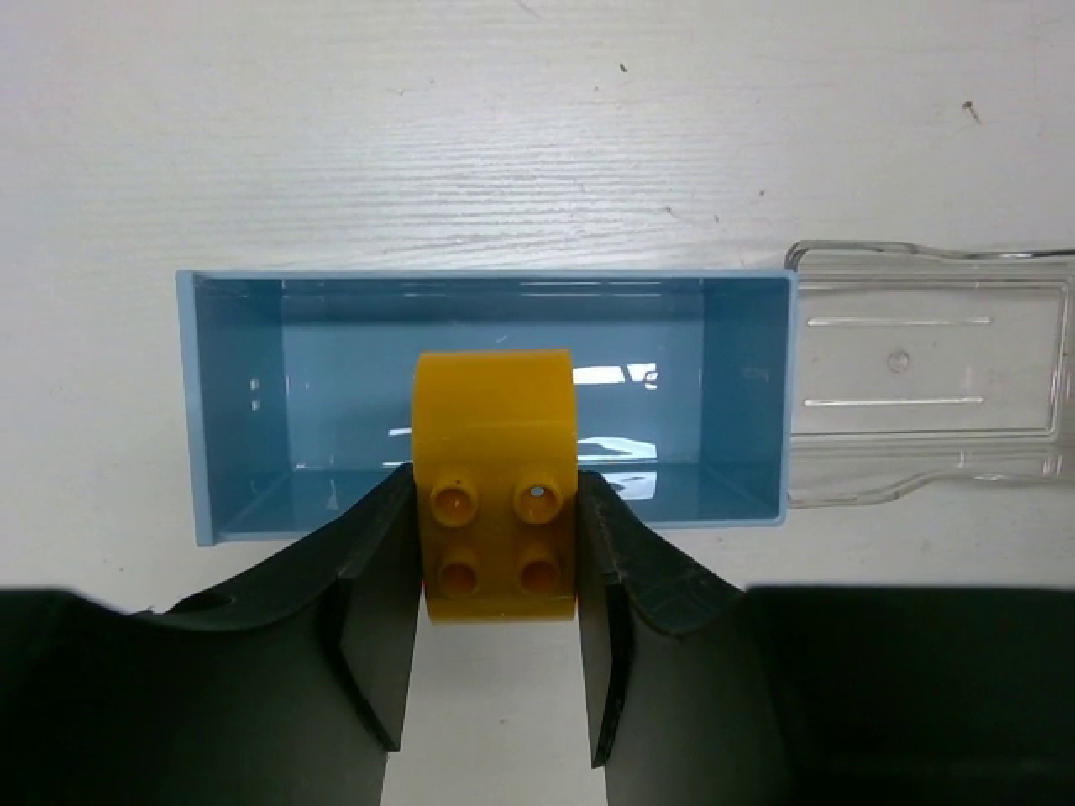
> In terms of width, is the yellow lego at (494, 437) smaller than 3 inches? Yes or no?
yes
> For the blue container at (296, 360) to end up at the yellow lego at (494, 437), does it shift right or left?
right
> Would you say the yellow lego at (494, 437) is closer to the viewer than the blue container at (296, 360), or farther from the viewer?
closer
